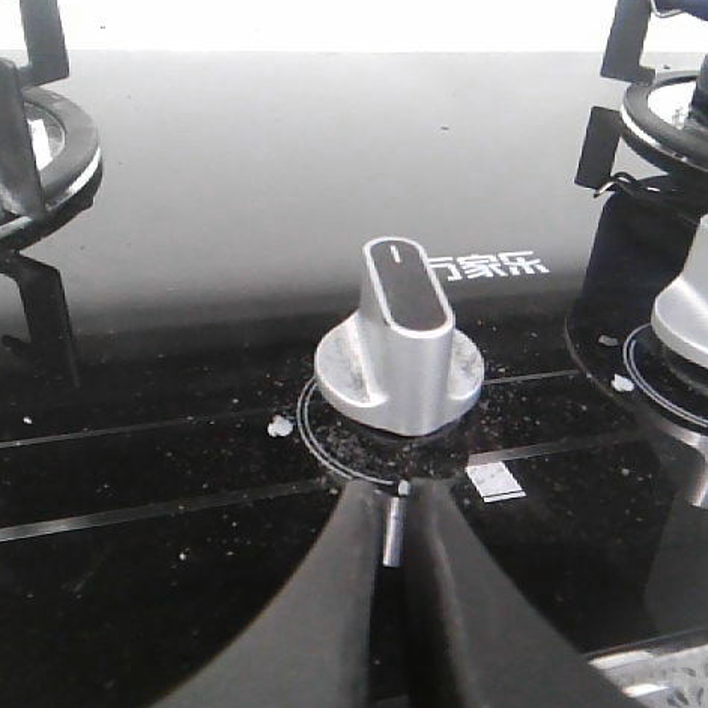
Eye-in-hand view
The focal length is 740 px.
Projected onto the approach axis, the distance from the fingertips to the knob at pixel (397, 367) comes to 0.055 meters.
